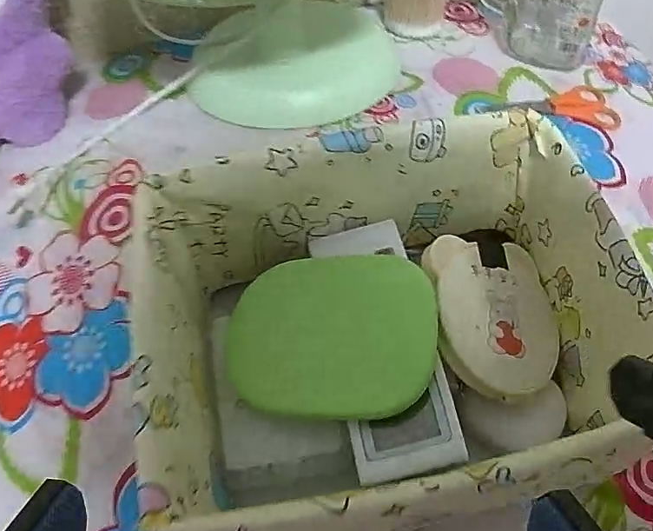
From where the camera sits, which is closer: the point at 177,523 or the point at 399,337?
the point at 177,523

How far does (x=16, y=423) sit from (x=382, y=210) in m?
0.233

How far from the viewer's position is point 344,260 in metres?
0.236

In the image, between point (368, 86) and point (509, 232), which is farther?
point (368, 86)

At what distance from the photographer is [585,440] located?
0.150m

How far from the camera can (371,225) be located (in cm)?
25.9

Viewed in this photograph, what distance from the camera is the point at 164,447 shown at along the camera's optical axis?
161 millimetres

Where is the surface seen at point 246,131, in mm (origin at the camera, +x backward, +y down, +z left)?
(-379, -98, 57)

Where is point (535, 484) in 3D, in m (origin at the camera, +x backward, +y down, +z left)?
(-0.156, 0.070, -0.070)

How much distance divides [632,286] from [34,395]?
307 mm

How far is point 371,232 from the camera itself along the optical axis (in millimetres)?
256

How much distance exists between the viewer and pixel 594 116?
387mm

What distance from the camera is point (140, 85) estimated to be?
16.65 inches

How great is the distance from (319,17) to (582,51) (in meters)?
0.227

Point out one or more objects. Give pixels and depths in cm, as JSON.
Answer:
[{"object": "fabric bin", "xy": [385, 521], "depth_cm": 15.1}]

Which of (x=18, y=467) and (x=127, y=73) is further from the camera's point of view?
(x=127, y=73)

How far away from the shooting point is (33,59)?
344 millimetres

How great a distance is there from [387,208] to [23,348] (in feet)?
0.745
